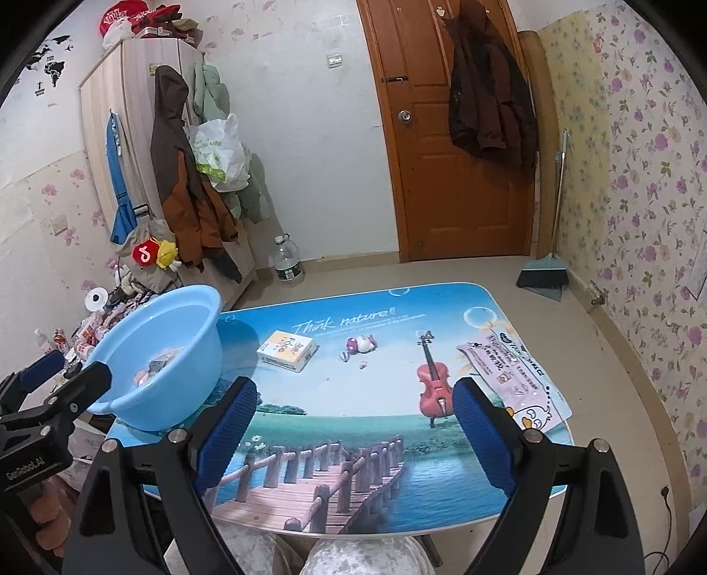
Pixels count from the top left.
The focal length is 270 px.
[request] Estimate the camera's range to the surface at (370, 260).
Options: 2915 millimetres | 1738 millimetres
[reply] 1738 millimetres
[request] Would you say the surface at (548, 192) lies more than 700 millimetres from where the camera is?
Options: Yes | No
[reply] Yes
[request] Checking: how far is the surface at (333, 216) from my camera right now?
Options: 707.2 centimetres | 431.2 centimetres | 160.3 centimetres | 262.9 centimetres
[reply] 160.3 centimetres
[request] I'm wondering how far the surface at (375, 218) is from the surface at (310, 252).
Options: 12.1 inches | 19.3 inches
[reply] 19.3 inches
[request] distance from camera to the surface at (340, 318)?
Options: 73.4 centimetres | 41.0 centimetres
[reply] 41.0 centimetres
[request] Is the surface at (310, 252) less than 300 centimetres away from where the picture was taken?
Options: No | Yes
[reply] Yes
